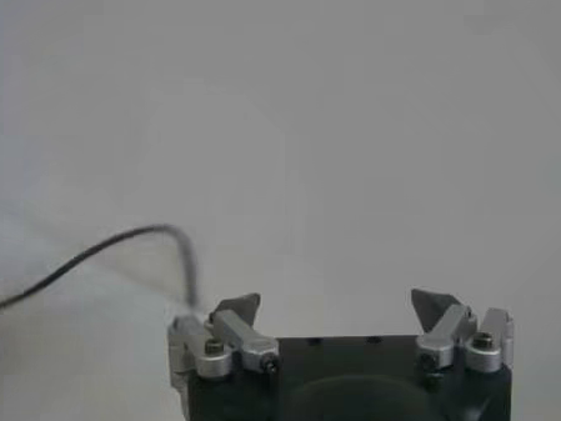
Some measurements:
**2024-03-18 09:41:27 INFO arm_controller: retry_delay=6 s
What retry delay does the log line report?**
The log line reports a retry delay of 6 s.

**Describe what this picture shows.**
A black and silver robot gripper with open, empty jaws is seen against a plain pale grey surface, with a thin dark cable curving in from the left.

**If you measured straight from the point at (1, 242) to the point at (556, 104) with a ruler, what would you get?**
They're about 0.563 metres apart.

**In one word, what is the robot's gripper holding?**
Nothing

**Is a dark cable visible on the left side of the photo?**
Yes, a dark cable is visible.

